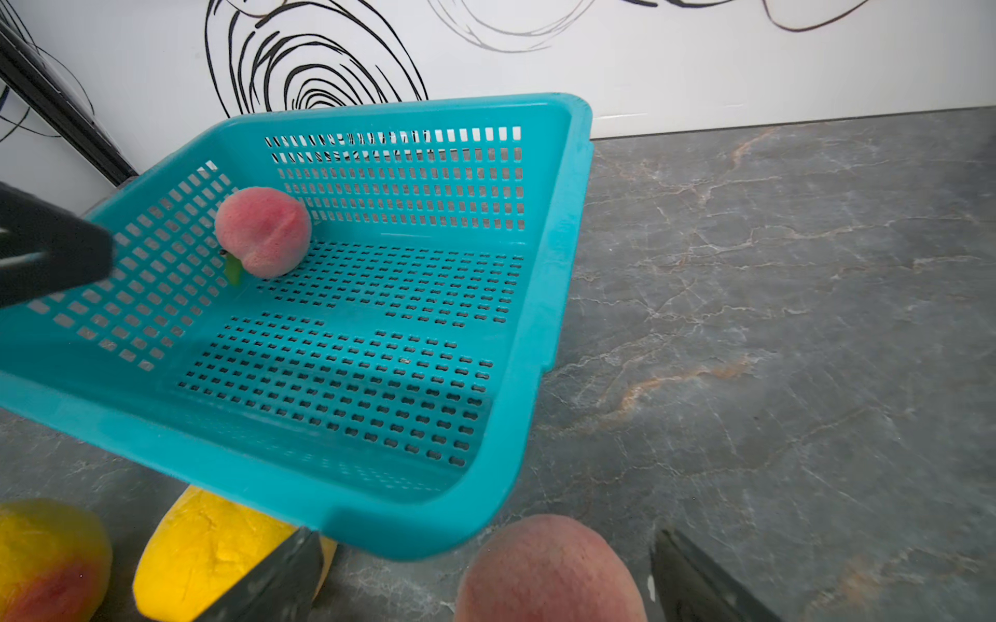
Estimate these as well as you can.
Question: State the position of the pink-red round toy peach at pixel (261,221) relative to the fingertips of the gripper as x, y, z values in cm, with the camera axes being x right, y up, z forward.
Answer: (-19.9, 12.2, 20.4)

